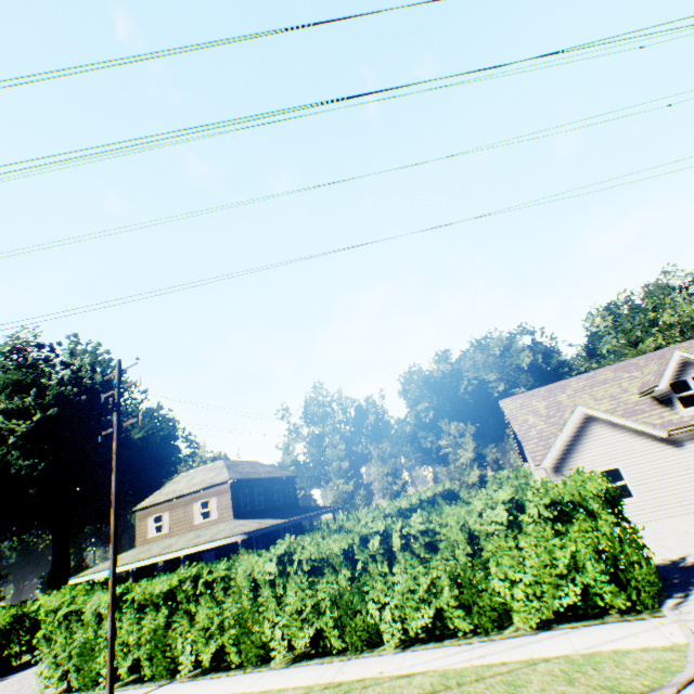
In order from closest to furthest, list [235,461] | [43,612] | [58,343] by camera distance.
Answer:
1. [43,612]
2. [235,461]
3. [58,343]

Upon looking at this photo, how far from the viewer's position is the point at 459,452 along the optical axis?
101 feet

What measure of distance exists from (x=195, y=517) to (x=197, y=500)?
1280mm

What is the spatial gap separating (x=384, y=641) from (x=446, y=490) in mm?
37972

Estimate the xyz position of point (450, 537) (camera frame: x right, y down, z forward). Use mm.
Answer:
(2980, 5476, 9984)

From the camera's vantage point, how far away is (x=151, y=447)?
152ft

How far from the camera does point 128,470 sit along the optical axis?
48.7 m

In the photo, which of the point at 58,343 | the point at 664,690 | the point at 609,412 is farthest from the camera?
the point at 58,343

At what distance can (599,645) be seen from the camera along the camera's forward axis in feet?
23.8

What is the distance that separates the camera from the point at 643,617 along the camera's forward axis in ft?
25.9

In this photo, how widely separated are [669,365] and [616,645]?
15141 millimetres

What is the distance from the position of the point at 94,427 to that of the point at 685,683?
186 ft

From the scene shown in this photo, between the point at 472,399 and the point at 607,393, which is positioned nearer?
the point at 607,393

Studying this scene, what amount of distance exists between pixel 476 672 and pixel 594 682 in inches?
90.6

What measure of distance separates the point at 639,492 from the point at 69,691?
25763mm

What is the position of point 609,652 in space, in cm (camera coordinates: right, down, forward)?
(525, 610, 693)

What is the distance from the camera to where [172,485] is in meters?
31.5

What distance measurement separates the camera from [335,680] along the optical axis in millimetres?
8773

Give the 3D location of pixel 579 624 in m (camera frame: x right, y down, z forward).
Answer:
(5.58, 6.64, 8.32)

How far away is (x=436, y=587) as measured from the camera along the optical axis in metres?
9.65

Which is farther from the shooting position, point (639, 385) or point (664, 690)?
point (639, 385)

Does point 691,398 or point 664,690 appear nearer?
point 664,690

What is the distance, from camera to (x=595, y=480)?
9.28 meters
